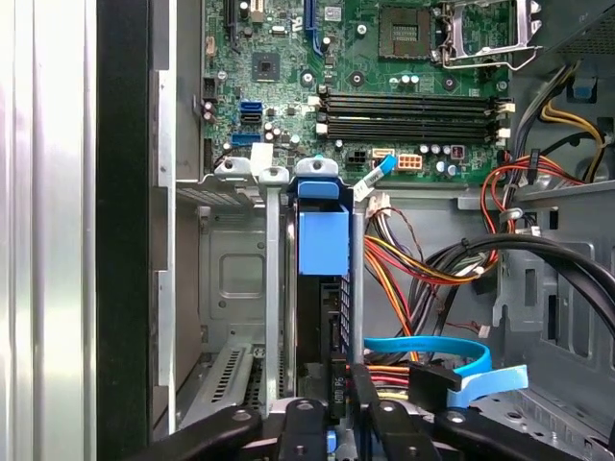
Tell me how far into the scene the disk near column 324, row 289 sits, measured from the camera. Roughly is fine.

6 inches

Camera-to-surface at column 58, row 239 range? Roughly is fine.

12 inches

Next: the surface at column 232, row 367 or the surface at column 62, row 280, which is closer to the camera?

The surface at column 232, row 367

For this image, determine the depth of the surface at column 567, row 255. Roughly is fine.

9 inches

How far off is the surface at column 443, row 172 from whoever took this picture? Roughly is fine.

12 inches

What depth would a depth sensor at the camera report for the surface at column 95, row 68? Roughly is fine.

5 inches

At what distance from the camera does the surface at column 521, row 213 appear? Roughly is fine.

11 inches

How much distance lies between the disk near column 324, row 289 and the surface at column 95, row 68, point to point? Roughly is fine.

5 inches

